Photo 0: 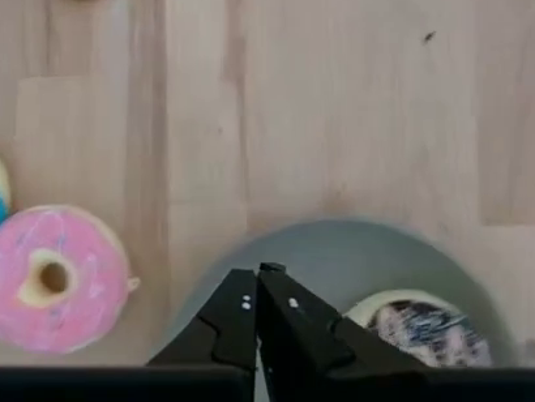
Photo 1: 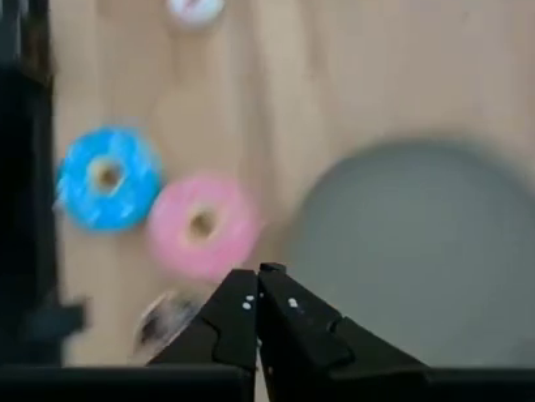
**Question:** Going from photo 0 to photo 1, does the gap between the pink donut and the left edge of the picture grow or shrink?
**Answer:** grow

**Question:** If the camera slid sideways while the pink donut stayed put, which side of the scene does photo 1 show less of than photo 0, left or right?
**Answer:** right

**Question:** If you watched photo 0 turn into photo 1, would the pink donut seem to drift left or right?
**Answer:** right

